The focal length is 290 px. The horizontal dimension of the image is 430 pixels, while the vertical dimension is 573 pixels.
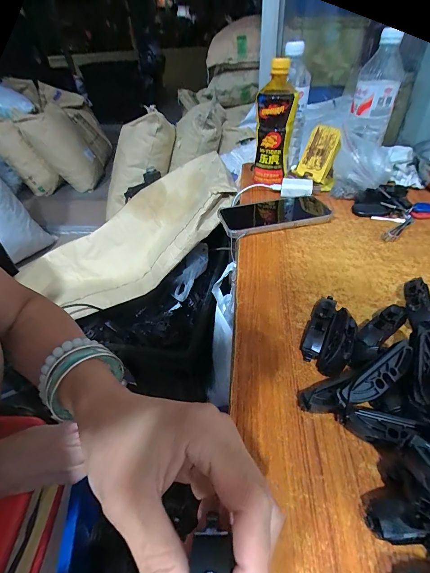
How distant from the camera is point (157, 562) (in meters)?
0.11

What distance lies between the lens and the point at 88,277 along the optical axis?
80.2 cm

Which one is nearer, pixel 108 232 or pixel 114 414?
pixel 114 414

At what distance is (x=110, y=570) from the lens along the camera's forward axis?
417 millimetres

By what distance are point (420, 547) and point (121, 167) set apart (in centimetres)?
156.4

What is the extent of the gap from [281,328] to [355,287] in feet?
0.37

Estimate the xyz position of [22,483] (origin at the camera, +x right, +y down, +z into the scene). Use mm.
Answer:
(-231, 237, 347)

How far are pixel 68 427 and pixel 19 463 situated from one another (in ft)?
0.21

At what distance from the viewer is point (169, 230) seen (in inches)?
31.16

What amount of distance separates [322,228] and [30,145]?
2340mm

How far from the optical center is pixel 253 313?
1.016 feet

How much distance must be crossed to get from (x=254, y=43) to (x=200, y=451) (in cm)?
192.8

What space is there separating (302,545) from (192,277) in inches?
27.80

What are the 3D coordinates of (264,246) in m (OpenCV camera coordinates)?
(0.068, -0.055, 0.401)

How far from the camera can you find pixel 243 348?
27.4 cm

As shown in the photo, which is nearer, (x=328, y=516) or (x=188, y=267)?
(x=328, y=516)

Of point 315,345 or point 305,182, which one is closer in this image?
point 315,345

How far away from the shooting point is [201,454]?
0.13 m

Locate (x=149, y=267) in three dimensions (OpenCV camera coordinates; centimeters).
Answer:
(-17.6, -5.0, 78.0)

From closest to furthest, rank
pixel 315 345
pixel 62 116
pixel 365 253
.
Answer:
1. pixel 315 345
2. pixel 365 253
3. pixel 62 116

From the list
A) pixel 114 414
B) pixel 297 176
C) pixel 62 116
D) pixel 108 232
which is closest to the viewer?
pixel 114 414

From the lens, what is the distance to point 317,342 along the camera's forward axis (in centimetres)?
26.3

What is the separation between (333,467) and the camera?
0.20 meters
